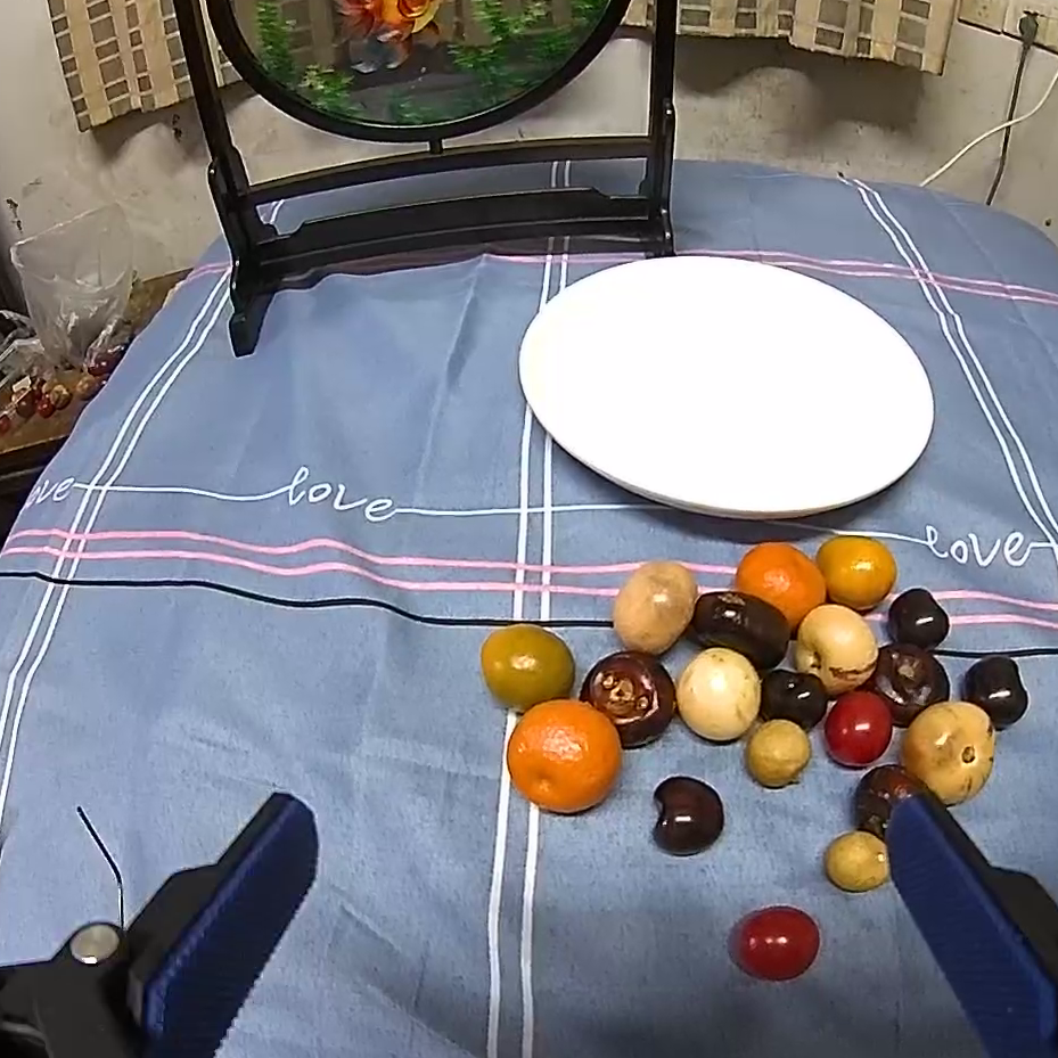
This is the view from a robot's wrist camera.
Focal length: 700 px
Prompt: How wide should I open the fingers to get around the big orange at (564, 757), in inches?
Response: Probably around 1.8 inches.

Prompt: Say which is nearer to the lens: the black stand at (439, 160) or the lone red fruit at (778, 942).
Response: Pretty sure it's the lone red fruit.

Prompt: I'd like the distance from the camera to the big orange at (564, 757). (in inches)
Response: 10.4 inches from the camera.

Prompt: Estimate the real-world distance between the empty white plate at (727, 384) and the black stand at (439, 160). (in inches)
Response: The distance is about 11.1 inches.

